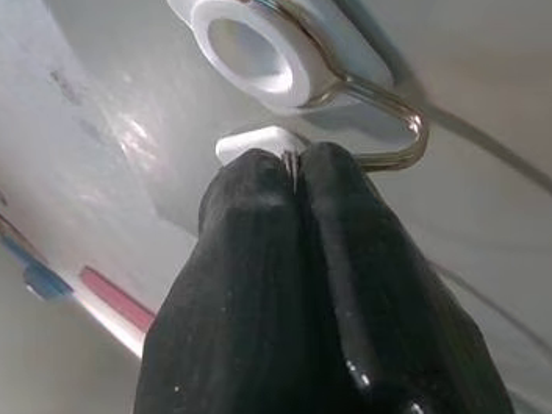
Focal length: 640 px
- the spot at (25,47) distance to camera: 253 mm
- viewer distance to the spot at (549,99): 95 mm
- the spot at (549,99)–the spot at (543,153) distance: 15 mm
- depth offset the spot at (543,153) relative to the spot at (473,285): -68 mm
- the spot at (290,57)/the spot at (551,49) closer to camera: the spot at (551,49)
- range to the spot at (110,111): 243 mm
